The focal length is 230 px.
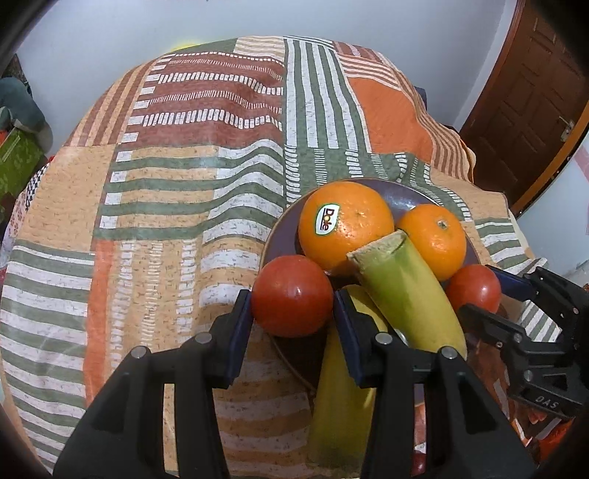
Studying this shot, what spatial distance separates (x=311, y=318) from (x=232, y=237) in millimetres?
80

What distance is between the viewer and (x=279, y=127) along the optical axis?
0.780 feet

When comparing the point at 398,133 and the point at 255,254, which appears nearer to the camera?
the point at 255,254

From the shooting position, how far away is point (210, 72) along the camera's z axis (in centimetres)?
21.7

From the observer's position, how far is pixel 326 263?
138 mm

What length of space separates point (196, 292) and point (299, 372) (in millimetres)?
87

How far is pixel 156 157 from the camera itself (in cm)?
18.3

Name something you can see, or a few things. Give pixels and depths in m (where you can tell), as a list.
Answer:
- wooden door (530,95)
- dark plate (408,193): 0.193 m
- red tomato (292,296): 0.103 m

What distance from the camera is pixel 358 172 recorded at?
23.1cm

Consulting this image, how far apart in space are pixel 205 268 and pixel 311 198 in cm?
8.6

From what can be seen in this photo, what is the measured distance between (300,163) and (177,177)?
0.124m

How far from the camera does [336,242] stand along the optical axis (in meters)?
0.130

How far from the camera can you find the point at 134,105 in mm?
184

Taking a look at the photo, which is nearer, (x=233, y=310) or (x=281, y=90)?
(x=233, y=310)

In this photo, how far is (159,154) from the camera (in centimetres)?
18.5

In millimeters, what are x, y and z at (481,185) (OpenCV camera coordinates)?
(1567, -439, 1386)

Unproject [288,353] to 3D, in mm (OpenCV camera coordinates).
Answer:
(-4, 69, 122)
